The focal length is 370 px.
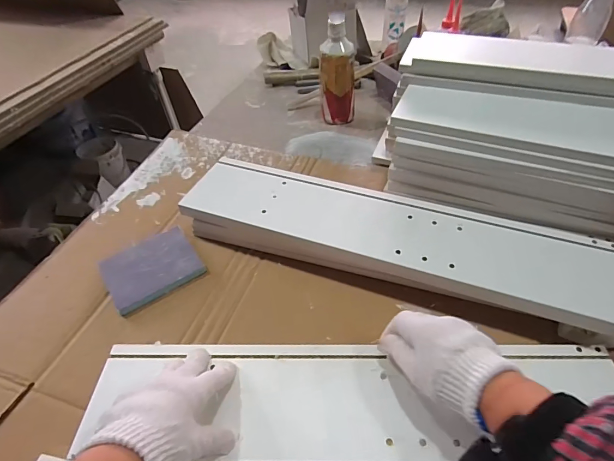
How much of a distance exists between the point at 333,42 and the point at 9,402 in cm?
70.5

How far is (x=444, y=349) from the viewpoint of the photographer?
0.313 m

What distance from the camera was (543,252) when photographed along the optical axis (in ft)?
1.410

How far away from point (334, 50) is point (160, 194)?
407 millimetres

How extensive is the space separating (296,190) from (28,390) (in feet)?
1.318

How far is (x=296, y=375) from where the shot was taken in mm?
398

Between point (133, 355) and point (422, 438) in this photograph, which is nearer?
point (422, 438)

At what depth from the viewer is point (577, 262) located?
16.41 inches

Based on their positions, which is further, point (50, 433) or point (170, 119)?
point (170, 119)

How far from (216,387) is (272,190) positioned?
27.9 cm

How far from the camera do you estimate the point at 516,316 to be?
17.11 inches

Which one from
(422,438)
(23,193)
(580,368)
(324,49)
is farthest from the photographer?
(23,193)

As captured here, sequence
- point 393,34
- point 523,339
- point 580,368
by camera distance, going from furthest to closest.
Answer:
point 393,34 > point 523,339 > point 580,368

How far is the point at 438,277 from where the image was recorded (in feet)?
1.404

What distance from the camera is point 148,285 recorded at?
0.500m

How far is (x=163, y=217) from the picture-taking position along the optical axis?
0.613 meters

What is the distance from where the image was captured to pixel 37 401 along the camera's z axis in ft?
1.370

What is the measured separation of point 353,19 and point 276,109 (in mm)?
300

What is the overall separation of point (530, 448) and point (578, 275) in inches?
9.51

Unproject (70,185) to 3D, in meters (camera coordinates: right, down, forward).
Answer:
(-0.943, -0.177, 1.530)

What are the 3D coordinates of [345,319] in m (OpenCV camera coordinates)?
(0.048, 0.111, 0.456)

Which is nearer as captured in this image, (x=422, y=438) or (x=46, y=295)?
(x=422, y=438)

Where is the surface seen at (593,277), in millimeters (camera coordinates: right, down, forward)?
(325, 54, 405)
